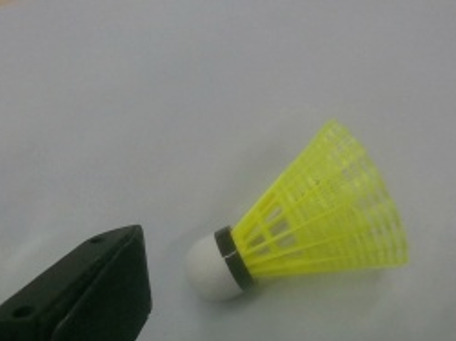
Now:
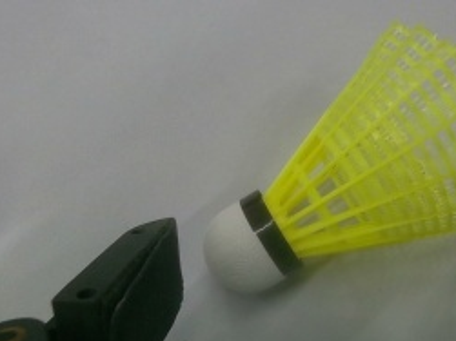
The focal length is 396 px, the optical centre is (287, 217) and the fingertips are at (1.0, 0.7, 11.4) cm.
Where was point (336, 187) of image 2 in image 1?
[283, 230]
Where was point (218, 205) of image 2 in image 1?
[198, 235]
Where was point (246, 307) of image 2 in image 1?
[213, 312]
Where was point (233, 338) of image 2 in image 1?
[200, 334]
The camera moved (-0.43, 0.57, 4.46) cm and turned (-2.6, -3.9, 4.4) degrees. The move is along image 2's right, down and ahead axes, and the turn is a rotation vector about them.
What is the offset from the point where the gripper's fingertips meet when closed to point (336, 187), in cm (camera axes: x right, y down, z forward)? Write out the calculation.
Same point in image 1: (283, 230)
Lens distortion: small
Corrected for the turn = (283, 230) rotated by (2.6, 3.9, -4.4) degrees = (310, 211)
Parallax in x = 310 − 336 = -26 px
Pixels from centre = 310 − 287 = 23 px
Depth = (focal length × move right − pixels from centre × move ahead) ÷ parallax = (396 × (-0.43) − 23 × 4.46) ÷ (-26) = (-170.28 − 102.58) ÷ (-26) = -272.86 ÷ (-26) = 10.5 cm
Right of the camera = (x − centre x) × depth ÷ focal length = (336 − 287) × 10.5 ÷ 396 = 1.3 cm
Down from the camera = (y − centre y) × depth ÷ focal length = (187 − 217) × 10.5 ÷ 396 = -0.8 cm
From the fingertips = (right, down, depth) − fingertips = (1.3, -0.8, 10.5) − (1.0, 0.7, 11.4) = (0.3, -1.5, -0.9) cm
Between the fingers? maybe
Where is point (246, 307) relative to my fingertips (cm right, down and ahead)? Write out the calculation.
Same point in image 1: (213, 312)
Lens distortion: small
Corrected for the turn = (213, 312) rotated by (2.6, 3.9, -4.4) degrees = (248, 297)
Parallax in y = 297 − 307 = -10 px
Pixels from centre = 297 − 217 = 80 px
Depth = (focal length × move down − pixels from centre × move ahead) ÷ parallax = (396 × 0.57 − 80 × 4.46) ÷ (-10) = (225.72 − 356.8) ÷ (-10) = -131.08 ÷ (-10) = 13.1 cm
Right of the camera = (x − centre x) × depth ÷ focal length = (246 − 287) × 13.1 ÷ 396 = -1.4 cm
Down from the camera = (y − centre y) × depth ÷ focal length = (307 − 217) × 13.1 ÷ 396 = 3.0 cm
From the fingertips = (right, down, depth) − fingertips = (-1.4, 3.0, 13.1) − (1.0, 0.7, 11.4) = (-2.4, 2.3, 1.7) cm
Between the fingers? no
